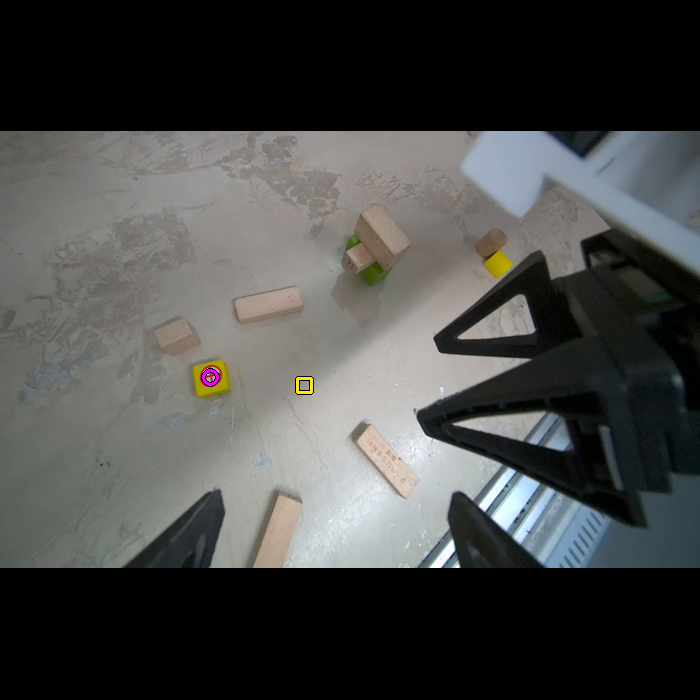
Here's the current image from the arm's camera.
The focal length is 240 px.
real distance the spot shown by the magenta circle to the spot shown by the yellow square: 0.10 metres
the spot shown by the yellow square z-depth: 0.28 metres
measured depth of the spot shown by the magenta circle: 0.25 metres
